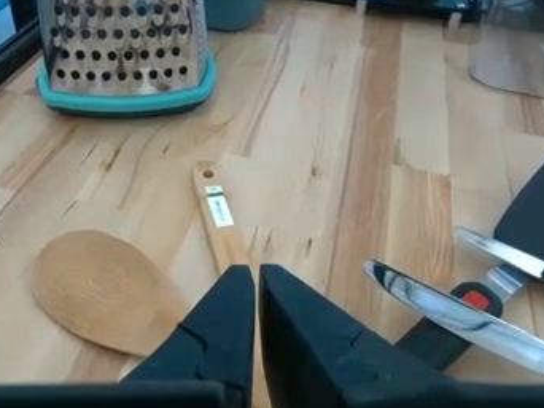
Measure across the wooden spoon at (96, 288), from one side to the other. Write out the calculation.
Real size ≈ 6.6 cm
Opposite edges: (78, 337), (116, 237)
Size in pixels = √((116 - 78)² + (337 - 237)²) = 107 px
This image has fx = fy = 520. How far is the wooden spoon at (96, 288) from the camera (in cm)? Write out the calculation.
Distance from the camera = focal length × real size / size in pixels = 520 × 6.6 / 107 = 32.1 cm
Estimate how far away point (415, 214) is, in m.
0.368
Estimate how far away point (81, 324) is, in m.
0.293
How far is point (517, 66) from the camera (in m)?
0.503
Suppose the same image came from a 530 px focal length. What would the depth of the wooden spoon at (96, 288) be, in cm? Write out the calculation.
Distance from the camera = focal length × real size / size in pixels = 530 × 6.6 / 107 = 32.7 cm
